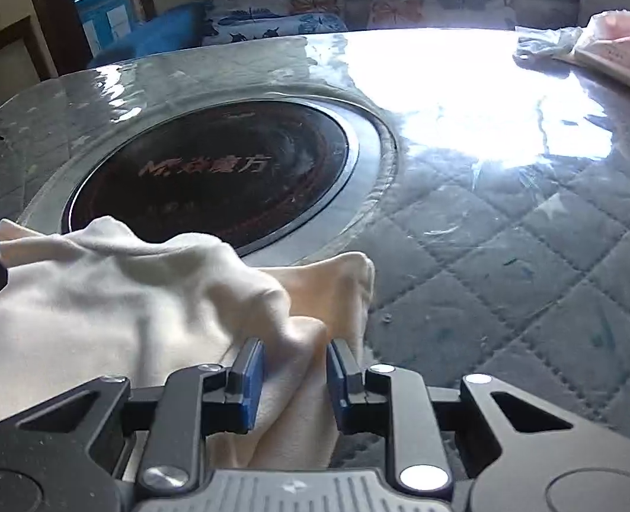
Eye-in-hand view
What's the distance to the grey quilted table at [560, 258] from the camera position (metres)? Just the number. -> 0.207
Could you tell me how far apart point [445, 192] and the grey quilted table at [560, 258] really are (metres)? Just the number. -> 0.083
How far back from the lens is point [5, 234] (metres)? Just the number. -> 0.267
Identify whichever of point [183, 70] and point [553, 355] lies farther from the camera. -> point [183, 70]
